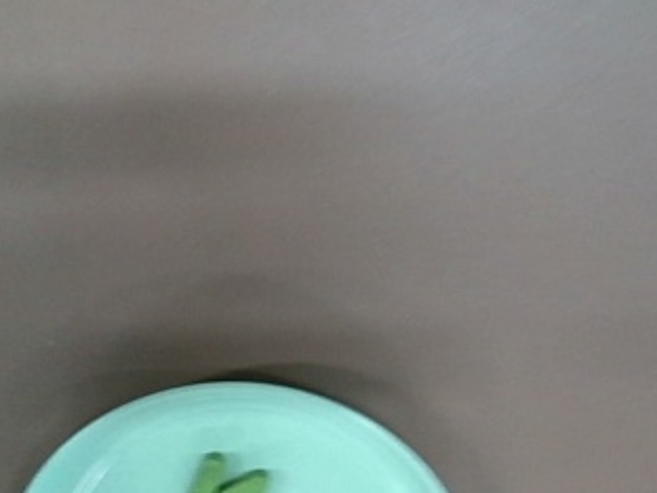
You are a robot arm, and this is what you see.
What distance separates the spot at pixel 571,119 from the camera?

approximately 320mm

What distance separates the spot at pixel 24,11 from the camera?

approximately 314mm

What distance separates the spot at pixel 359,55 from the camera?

approximately 316mm

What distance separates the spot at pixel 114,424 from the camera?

approximately 327mm

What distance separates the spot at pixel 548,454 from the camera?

approximately 349mm

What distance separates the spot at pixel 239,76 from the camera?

approximately 318mm

